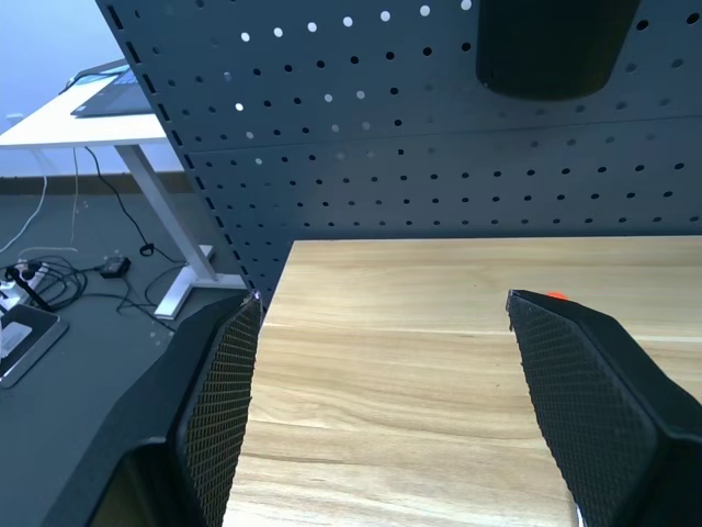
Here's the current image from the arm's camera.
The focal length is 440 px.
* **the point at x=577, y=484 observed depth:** 7.5 cm
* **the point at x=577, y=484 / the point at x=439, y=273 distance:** 28.9 cm
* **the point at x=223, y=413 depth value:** 7.4 cm
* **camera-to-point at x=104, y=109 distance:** 92.4 cm
